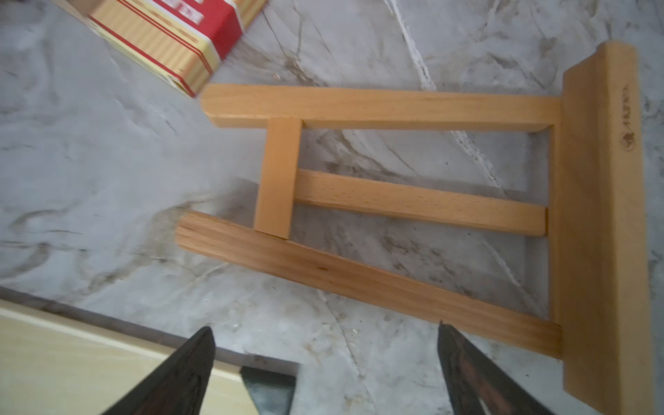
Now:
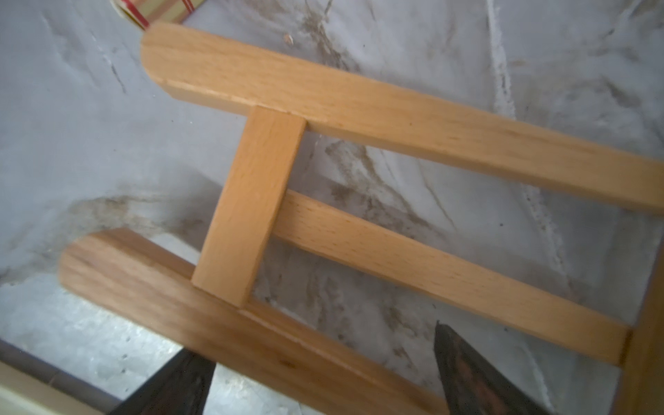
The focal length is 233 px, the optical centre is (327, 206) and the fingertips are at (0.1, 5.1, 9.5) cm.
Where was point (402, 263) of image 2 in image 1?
[383, 198]
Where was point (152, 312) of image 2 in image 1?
[233, 251]
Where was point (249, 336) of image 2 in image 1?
[295, 255]
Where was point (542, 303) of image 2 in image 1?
[481, 203]
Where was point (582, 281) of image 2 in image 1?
[513, 189]
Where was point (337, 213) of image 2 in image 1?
[332, 175]
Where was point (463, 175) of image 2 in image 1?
[410, 135]
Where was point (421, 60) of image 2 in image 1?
[366, 70]
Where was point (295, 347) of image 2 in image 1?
[325, 256]
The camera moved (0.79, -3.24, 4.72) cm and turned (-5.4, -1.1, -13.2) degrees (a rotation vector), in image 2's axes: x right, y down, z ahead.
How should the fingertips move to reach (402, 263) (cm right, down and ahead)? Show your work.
Match in image 1: (383, 198)
Lens distortion: small
Without the rotation = (383, 198) rotated by (5.4, 1.1, 13.2) degrees = (391, 190)
Disparity in y = 190 - 263 = -73 px
Pixels from centre = 190 - 206 = -16 px
Depth = (focal length × move down - pixels from centre × move ahead) / disparity = (233 × (-3.24) - (-16) × 4.72) / (-73) = (-754.92 - (-75.52)) / (-73) = -679.4 / (-73) = 9.3 cm
Right of the camera ≈ 3.0 cm
Down from the camera ≈ 2.1 cm
From the fingertips = (right, down, depth) - fingertips = (3.0, 2.1, 9.3) - (0.1, 5.1, 9.5) = (2.9, -3.0, -0.2) cm
Would closing now pinch that exact spot? no
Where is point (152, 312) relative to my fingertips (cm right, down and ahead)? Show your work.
Match in image 1: (233, 251)
Lens distortion: small
Without the rotation = (233, 251) rotated by (5.4, 1.1, 13.2) degrees = (234, 207)
Disparity in y = 207 - 312 = -105 px
Pixels from centre = 207 - 206 = 1 px
Depth = (focal length × move down - pixels from centre × move ahead) / disparity = (233 × (-3.24) - 1 × 4.72) / (-105) = (-754.92 - 4.72) / (-105) = -759.64 / (-105) = 7.2 cm
Right of the camera ≈ -5.4 cm
Down from the camera ≈ 3.1 cm
From the fingertips = (right, down, depth) - fingertips = (-5.4, 3.1, 7.2) - (0.1, 5.1, 9.5) = (-5.5, -2.0, -2.3) cm
Would closing now pinch that exact spot? no
